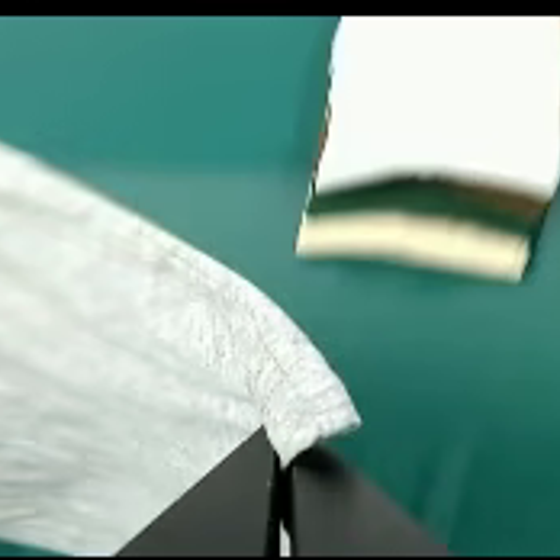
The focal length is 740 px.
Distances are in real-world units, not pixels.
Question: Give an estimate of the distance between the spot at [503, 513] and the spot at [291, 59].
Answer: Just about 476 mm.

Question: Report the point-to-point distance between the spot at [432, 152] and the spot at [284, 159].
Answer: 167 mm

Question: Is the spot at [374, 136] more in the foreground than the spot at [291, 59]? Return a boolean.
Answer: true

